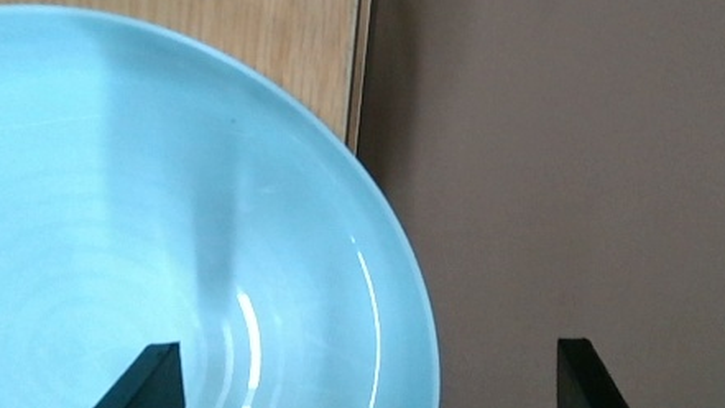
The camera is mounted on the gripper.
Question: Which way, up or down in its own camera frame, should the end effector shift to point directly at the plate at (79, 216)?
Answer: up

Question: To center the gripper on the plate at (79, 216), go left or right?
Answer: left

